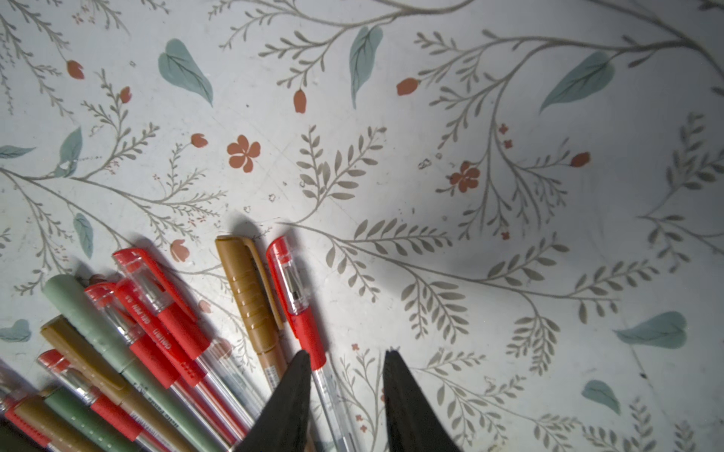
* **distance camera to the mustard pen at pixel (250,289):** 0.124m
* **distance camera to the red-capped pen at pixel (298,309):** 0.127m
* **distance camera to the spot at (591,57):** 0.109m
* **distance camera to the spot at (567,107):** 0.112m
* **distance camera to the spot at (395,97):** 0.117m
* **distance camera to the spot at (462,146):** 0.117m
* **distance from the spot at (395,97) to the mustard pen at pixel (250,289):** 0.110m
